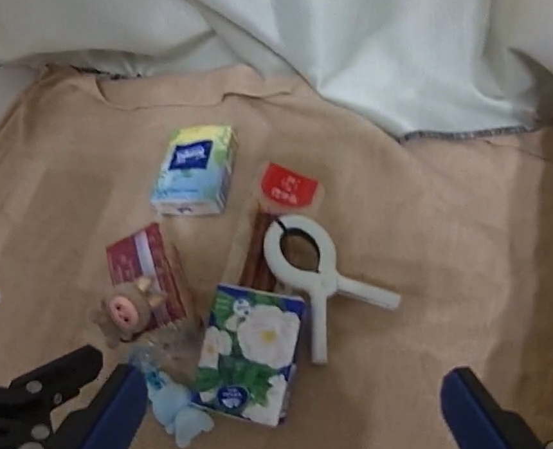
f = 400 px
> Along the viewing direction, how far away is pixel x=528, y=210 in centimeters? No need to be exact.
Roughly 24 cm.
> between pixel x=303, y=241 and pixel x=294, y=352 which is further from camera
Pixel x=303, y=241 is the more distant one.
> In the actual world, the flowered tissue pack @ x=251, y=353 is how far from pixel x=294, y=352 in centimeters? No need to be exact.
Straight line: 2 cm.
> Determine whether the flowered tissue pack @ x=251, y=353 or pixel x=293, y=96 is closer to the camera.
The flowered tissue pack @ x=251, y=353, it seems.
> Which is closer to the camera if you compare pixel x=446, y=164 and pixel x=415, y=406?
The closer one is pixel x=415, y=406.
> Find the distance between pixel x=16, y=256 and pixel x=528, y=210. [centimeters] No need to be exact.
Just about 43 cm.
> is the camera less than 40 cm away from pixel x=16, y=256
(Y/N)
Y.
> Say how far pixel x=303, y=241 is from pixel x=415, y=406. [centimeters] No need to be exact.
12 cm or so.
